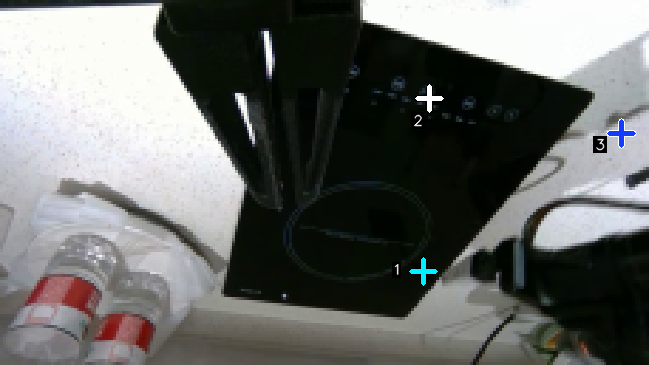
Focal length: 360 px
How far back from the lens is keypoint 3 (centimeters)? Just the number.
39.1

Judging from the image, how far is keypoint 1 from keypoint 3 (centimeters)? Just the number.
28.6

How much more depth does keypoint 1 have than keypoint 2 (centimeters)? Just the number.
18.1

